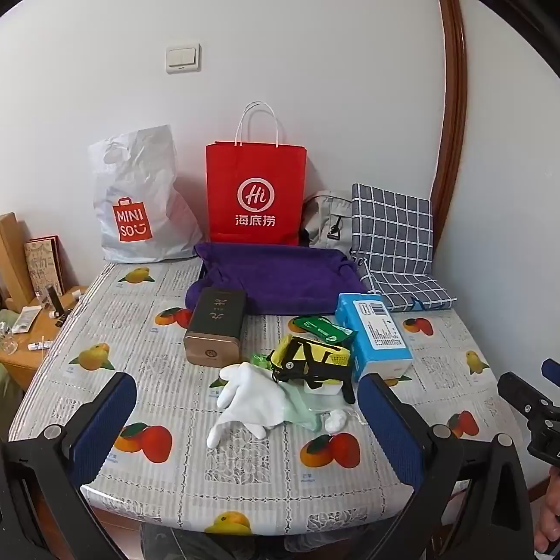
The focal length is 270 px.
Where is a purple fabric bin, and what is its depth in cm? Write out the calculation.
Pixel: (278, 276)
Opposite edges: (198, 277), (364, 284)
Size in the image = sqrt((364 - 198)^2 + (284 - 277)^2) = 166 px
Actual size ≈ 35.4 cm
Depth = focal length * actual size / size in the image = 270 * 35.4 / 166 = 57.6 cm
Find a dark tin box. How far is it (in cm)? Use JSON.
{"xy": [216, 330], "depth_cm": 37.4}
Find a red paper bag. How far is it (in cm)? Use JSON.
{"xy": [256, 190], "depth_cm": 57.7}
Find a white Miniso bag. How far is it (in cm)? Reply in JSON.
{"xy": [140, 203], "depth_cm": 49.5}
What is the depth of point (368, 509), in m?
0.222
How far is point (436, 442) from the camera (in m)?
0.057
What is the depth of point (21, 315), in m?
0.682
